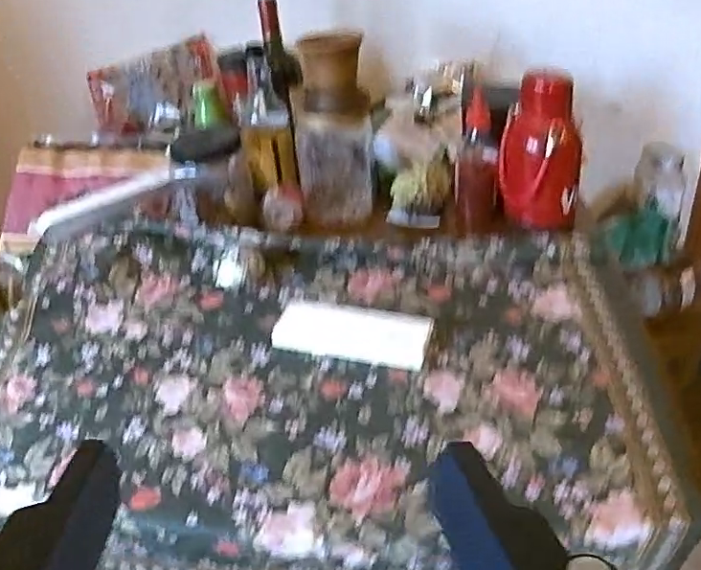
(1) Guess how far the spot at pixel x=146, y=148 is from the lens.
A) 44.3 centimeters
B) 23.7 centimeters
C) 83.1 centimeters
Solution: C)
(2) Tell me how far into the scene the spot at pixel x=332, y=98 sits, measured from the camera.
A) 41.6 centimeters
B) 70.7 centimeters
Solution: B)
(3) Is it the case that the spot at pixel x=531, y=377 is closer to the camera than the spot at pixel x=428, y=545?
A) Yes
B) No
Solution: B)
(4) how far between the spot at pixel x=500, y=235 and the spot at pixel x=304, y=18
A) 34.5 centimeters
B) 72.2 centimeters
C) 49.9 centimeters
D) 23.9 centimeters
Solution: C)
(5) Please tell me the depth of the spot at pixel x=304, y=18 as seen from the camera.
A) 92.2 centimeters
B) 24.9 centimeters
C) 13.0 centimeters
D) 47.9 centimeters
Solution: A)
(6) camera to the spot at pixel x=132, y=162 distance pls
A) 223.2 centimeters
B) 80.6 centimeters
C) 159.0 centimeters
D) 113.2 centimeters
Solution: B)
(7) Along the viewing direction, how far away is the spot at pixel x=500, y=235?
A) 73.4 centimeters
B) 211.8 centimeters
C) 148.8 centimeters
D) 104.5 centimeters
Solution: A)
